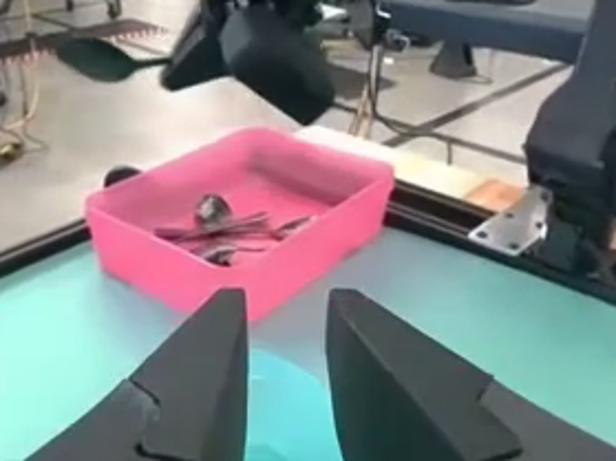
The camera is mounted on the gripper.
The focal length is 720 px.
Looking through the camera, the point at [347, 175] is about 73.7cm away.
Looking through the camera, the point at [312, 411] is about 43.9cm away.
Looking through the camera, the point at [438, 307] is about 61.3cm away.
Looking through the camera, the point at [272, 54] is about 34.1cm away.
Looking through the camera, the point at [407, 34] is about 113.6cm away.
